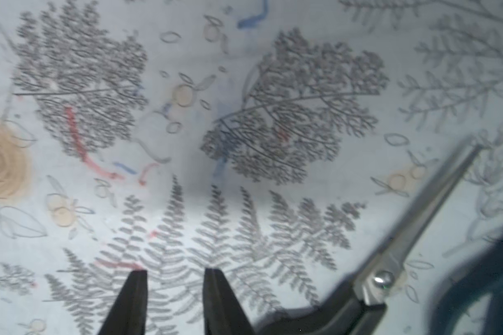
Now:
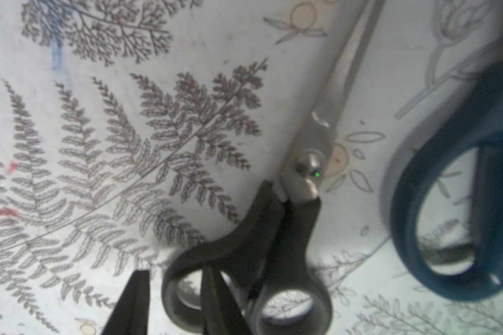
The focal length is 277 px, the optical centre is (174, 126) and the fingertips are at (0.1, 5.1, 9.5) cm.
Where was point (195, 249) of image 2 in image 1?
[279, 322]
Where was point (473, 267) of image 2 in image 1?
out of view
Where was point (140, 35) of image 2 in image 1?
[285, 168]
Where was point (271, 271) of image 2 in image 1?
out of view
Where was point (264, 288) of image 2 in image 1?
out of view
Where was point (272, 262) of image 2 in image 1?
out of view
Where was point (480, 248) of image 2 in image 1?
out of view
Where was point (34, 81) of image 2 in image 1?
[196, 179]
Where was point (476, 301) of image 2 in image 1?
out of view
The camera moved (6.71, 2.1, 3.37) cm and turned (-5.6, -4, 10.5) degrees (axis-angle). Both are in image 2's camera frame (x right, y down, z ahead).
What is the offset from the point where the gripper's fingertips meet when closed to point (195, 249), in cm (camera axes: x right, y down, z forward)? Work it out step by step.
Same point in image 1: (279, 322)
Lens distortion: small
With the camera's turn undone = (279, 322) rotated by (5.6, 4, -10.5) degrees = (326, 267)
Disparity in x = 326 - 195 = 131 px
Pixels from centre = 326 - 174 = 152 px
Depth = (focal length * move right - pixels from centre * move ahead) / disparity = (277 * 6.71 - 152 * 3.37) / 131 = (1858.67 - 512.24) / 131 = 1346.43 / 131 = 10.3 cm
Right of the camera ≈ 0.8 cm
Down from the camera ≈ 4.3 cm
From the fingertips = (right, down, depth) - fingertips = (0.8, 4.3, 10.3) - (0.1, 5.1, 9.5) = (0.7, -0.8, 0.8) cm
If I closed now, would that point be between the fingertips? maybe
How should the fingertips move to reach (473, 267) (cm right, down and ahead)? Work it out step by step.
Same point in image 1: out of view, so can't triangulate
Estimated depth ≈ 9.0 cm
Right of the camera ≈ 9.7 cm
Down from the camera ≈ 4.3 cm
From the fingertips = (right, down, depth) - fingertips = (9.7, 4.3, 9.0) - (0.1, 5.1, 9.5) = (9.6, -0.8, -0.5) cm
If I closed now, would that point be between the fingertips? no
